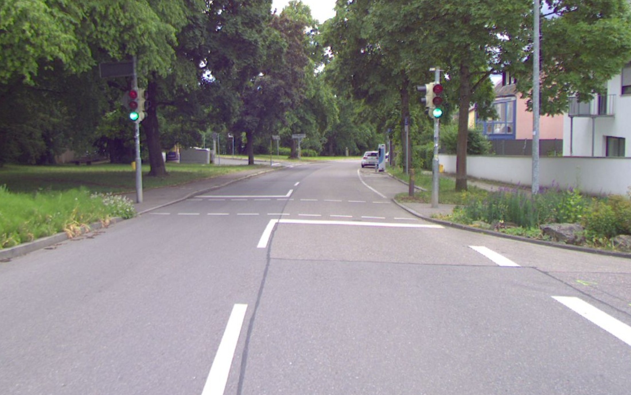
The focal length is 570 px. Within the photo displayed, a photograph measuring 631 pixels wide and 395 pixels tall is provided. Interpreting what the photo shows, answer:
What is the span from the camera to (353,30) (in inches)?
1201

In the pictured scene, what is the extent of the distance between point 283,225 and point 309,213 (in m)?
2.19

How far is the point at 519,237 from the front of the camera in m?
9.98

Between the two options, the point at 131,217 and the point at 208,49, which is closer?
the point at 131,217

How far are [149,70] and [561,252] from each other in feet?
38.4

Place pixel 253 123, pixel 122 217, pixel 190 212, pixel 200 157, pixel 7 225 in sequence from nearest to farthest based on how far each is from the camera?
1. pixel 7 225
2. pixel 122 217
3. pixel 190 212
4. pixel 253 123
5. pixel 200 157

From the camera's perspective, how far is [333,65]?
33022mm

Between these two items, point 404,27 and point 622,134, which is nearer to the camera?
point 404,27

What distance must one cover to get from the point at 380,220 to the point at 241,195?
7.29m

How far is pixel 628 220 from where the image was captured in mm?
9362

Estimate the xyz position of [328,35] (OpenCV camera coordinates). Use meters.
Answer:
(0.64, -8.26, 30.07)

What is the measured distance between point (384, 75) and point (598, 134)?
11.0 metres

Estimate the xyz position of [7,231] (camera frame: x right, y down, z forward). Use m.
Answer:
(-4.15, 0.46, 7.24)

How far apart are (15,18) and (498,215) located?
9.89m

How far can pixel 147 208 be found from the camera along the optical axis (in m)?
13.5

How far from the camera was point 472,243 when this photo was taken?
9.18 metres

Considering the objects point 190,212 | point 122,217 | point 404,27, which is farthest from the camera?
point 404,27

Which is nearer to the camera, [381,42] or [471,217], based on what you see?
[471,217]

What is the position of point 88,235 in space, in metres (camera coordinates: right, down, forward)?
(-3.69, 0.61, 8.91)

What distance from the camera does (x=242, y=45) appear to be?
2057cm

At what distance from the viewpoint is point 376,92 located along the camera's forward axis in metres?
34.8

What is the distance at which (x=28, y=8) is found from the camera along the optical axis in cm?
903

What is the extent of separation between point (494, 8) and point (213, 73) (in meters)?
14.8
